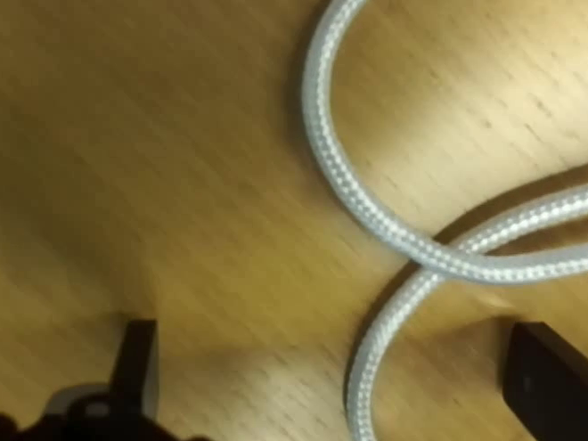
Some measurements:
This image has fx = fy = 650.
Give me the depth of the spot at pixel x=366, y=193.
151 millimeters.
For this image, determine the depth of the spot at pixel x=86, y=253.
153 millimeters.
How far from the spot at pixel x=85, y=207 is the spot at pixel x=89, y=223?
4 millimeters.
